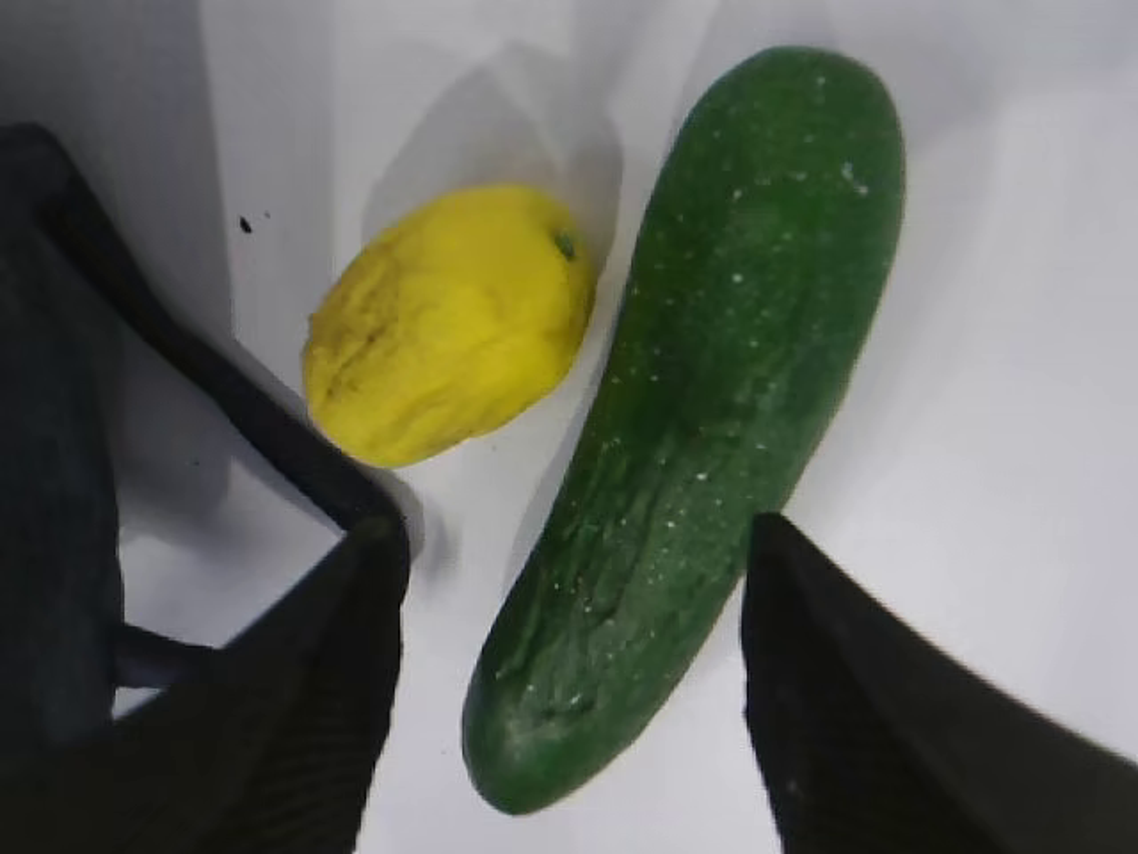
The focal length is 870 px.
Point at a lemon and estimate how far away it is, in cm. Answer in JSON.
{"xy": [452, 324], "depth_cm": 19.5}
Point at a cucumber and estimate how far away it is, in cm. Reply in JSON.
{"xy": [772, 221], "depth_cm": 16.3}
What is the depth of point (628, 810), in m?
0.261
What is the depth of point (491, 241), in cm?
19.6
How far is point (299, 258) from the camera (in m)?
0.252
